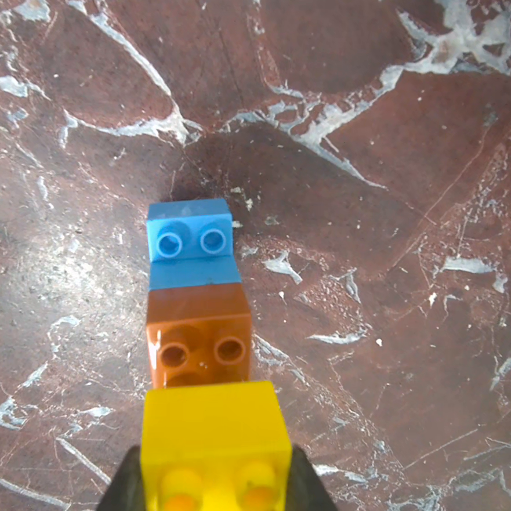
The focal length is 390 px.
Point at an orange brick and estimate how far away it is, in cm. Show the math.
Position in the image: (200, 319)
Opposite edges: (148, 339), (251, 331)
Span in the image = √((251 - 148)² + (339 - 331)²) = 103 px
Physical span ≈ 3.0 cm
Distance from the camera = focal length × physical span / span in the image = 390 × 3.0 / 103 = 11.4 cm
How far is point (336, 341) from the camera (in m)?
0.244
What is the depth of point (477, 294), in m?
0.243
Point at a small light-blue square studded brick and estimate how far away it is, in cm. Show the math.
Position in the image: (189, 228)
Opposite edges: (147, 233), (231, 226)
Span in the image = √((231 - 147)² + (233 - 226)²) = 84 px
Physical span ≈ 3.1 cm
Distance from the camera = focal length × physical span / span in the image = 390 × 3.1 / 84 = 14.4 cm
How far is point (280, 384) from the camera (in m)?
0.252
